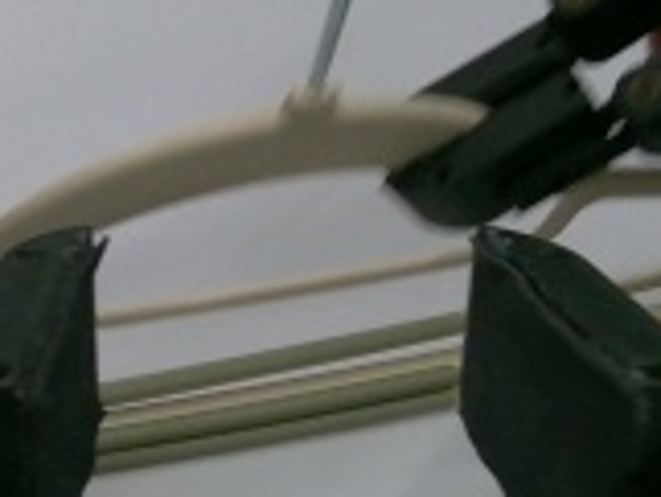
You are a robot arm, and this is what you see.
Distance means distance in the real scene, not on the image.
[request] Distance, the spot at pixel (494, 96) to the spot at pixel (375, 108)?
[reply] About 26 mm
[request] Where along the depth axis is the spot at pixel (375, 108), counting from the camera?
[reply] About 166 mm
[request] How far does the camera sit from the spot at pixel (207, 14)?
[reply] About 425 mm
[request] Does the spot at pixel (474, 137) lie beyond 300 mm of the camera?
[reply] No
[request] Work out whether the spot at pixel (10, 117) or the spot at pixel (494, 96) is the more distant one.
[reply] The spot at pixel (10, 117)
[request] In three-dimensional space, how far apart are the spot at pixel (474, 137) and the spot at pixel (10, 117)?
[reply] About 234 mm
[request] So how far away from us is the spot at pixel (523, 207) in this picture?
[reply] About 185 mm
